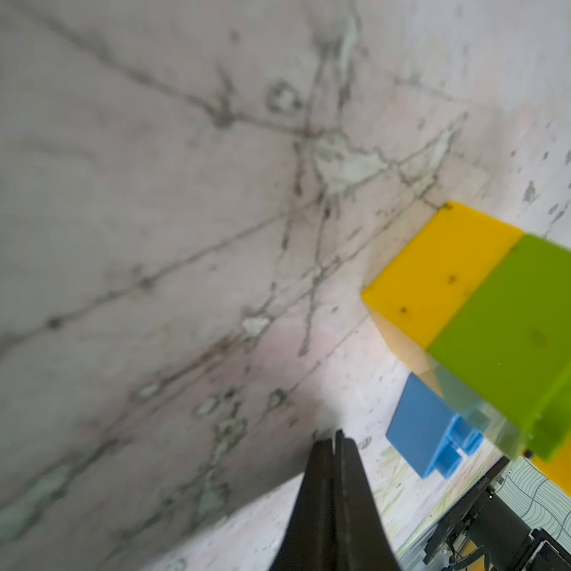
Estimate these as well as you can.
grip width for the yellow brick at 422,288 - 1.8 centimetres.
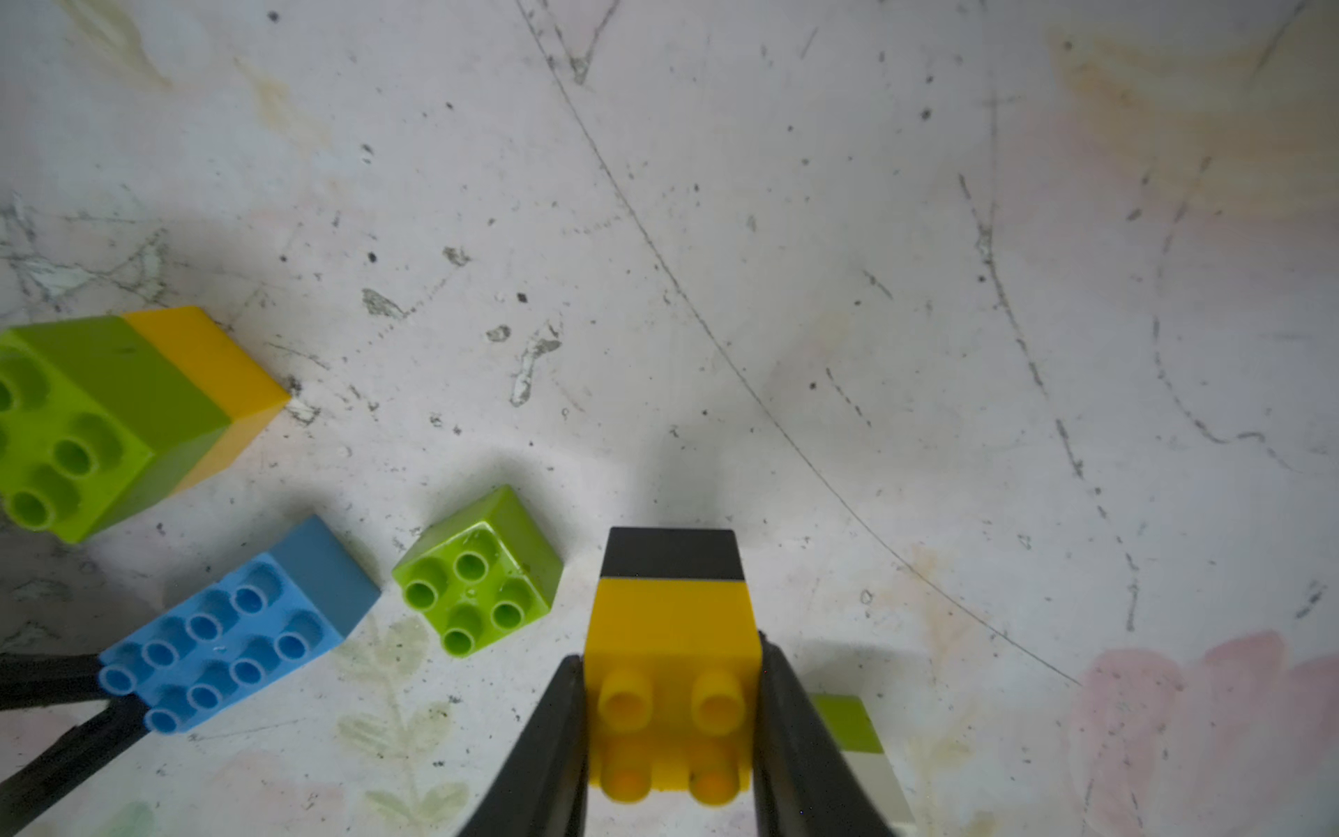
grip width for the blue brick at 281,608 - 3.0 centimetres.
